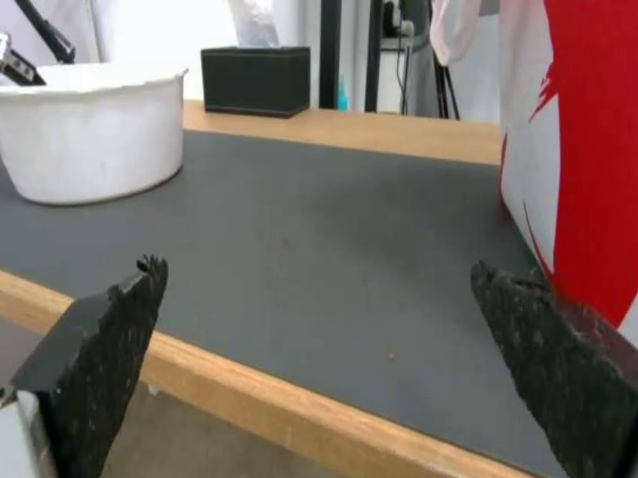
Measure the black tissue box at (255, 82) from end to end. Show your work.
Physical span ≈ 22.4 cm
Edges: (203, 83), (309, 82)
Span in pixels = √((309 − 203)² + (83 − 82)²) = 106 px
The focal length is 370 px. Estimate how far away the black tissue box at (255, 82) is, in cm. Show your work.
Distance = focal length × physical span ÷ span in pixels = 370 × 22.4 ÷ 106 = 78.2 cm
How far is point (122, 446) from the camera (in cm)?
116.8
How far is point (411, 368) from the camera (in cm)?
22.4
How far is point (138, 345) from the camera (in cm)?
10.6
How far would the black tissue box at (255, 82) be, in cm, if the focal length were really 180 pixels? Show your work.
Distance = focal length × physical span ÷ span in pixels = 180 × 22.4 ÷ 106 = 38.0 cm
